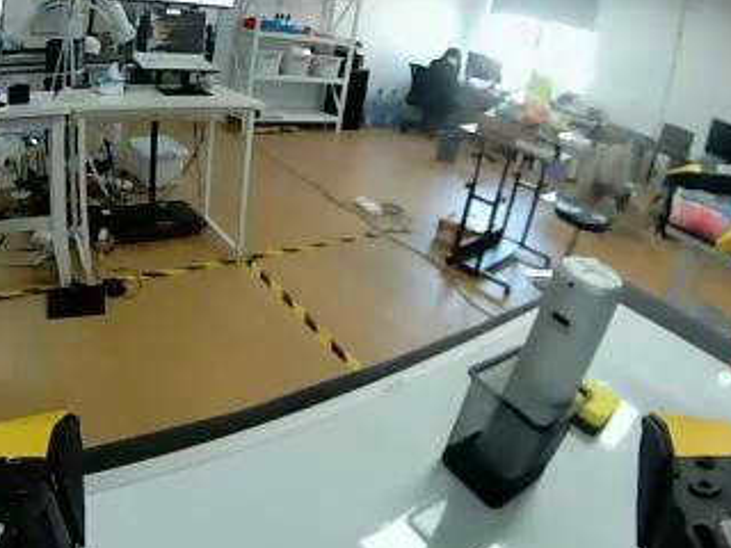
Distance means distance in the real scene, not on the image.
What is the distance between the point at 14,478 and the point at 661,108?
5.233 meters

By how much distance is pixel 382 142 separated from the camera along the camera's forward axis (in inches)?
193.67

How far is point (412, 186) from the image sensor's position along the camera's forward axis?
12.274 feet

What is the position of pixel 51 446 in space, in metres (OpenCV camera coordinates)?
(-0.070, 0.041, 0.088)

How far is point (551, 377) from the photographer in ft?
1.003

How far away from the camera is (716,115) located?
3613mm

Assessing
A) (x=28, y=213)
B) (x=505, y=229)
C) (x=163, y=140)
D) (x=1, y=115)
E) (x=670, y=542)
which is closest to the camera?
(x=670, y=542)

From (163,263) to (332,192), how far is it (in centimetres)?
148.8

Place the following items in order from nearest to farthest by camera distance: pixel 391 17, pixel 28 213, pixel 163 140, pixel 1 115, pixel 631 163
pixel 1 115 < pixel 28 213 < pixel 163 140 < pixel 631 163 < pixel 391 17

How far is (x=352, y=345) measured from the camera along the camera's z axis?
1804 mm

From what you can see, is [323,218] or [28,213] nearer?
[28,213]

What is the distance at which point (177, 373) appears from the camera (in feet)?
4.848

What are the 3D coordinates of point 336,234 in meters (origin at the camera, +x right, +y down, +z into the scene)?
(-0.158, -0.220, 2.674)

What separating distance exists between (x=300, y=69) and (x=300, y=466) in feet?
15.349

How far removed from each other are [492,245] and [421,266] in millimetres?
541

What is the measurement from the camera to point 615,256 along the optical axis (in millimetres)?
3089

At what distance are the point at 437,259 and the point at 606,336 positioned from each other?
6.628ft

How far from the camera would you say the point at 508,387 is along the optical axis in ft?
1.103

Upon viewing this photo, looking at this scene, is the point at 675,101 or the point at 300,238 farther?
the point at 675,101

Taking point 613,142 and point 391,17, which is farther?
point 391,17

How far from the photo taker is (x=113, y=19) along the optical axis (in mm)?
2260

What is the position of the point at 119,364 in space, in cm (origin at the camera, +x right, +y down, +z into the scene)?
(-80.2, 31.7, 143.4)

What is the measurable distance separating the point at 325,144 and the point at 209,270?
265.8 cm
